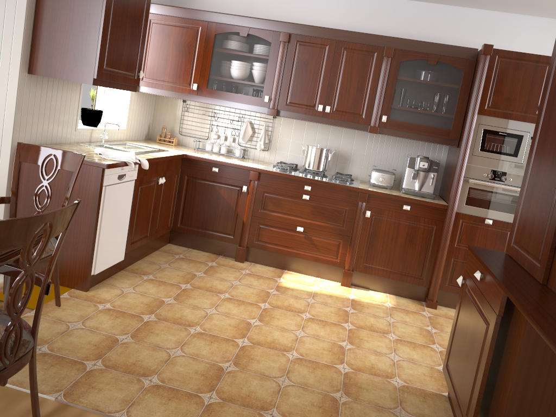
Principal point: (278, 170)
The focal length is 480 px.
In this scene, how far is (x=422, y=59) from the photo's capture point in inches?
149

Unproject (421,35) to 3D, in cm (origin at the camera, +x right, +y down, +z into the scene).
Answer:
(125, -118, 420)

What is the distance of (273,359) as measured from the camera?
2540mm

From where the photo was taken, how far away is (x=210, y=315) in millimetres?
2928

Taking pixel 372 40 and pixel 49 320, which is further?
pixel 372 40

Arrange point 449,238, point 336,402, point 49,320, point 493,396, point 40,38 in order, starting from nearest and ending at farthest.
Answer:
point 493,396
point 336,402
point 49,320
point 40,38
point 449,238

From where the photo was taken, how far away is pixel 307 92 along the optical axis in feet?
13.0

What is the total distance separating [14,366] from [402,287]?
3.12 metres

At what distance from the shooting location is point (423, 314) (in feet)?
11.7

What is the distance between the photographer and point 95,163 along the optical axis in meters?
2.86

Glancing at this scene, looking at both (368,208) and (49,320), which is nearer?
(49,320)

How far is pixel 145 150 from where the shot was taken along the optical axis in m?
3.99

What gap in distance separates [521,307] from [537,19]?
3298 millimetres

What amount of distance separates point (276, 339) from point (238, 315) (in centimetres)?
34

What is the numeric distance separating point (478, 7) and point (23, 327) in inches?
159

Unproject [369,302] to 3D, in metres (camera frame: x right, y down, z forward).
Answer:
(0.69, 1.00, 3.63)

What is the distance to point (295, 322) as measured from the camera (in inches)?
120

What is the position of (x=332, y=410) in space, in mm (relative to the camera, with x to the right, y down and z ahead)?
(248, 1091, 2181)

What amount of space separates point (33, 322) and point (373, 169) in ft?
10.2

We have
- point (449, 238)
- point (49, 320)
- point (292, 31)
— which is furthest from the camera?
point (292, 31)

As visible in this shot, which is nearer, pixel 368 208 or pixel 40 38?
pixel 40 38

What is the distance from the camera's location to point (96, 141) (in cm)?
382

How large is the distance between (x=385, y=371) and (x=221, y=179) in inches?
80.5
